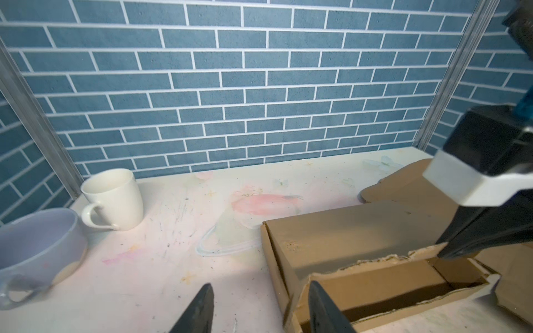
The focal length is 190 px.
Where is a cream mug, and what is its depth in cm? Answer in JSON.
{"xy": [115, 198], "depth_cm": 34.0}
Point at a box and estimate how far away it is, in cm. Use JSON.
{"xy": [360, 236], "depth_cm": 27.4}
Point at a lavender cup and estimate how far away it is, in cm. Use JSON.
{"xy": [37, 242], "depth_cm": 32.2}
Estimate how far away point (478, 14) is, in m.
0.560
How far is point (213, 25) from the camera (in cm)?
44.0
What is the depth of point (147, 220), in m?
0.418
